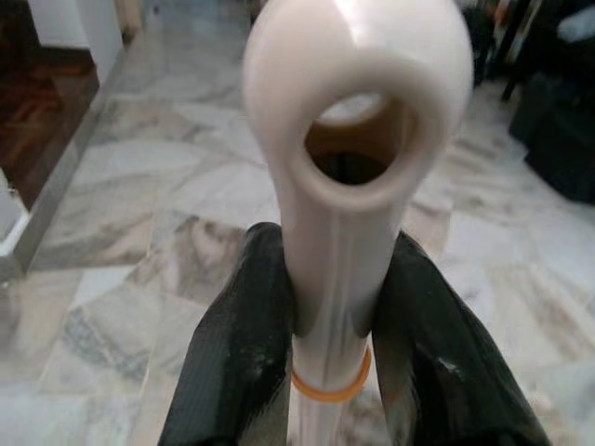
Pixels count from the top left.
Distance of the point at column 32, row 329 from the lens? Answer: about 875 millimetres
For this image, determine the depth of the point at column 551, row 309. Answer: about 1068 millimetres
What depth would a depth sensor at the camera report for the point at column 43, row 252? Answer: about 1043 millimetres
distance the point at column 43, row 252 and the point at column 551, row 309 Answer: about 1429 millimetres
distance the point at column 32, row 329 and the point at column 411, row 40 Answer: about 1069 millimetres
Between the point at column 516, row 331 and the point at column 395, row 45, which is at greater depth? Answer: the point at column 516, row 331
